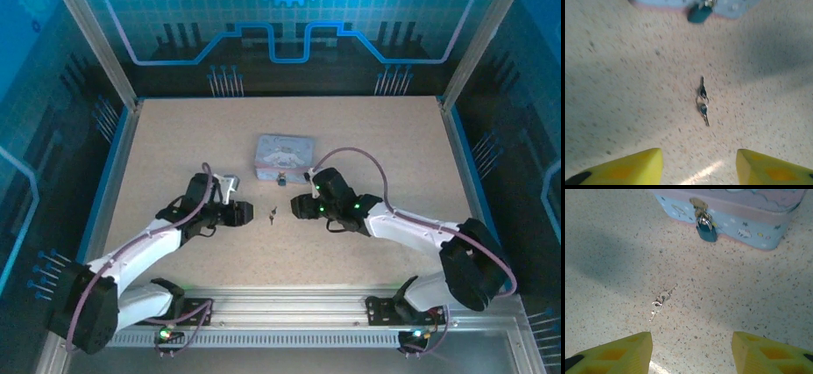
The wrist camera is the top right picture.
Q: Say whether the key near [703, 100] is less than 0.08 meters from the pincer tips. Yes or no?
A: no
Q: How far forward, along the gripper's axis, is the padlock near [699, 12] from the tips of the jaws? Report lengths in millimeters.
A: 154
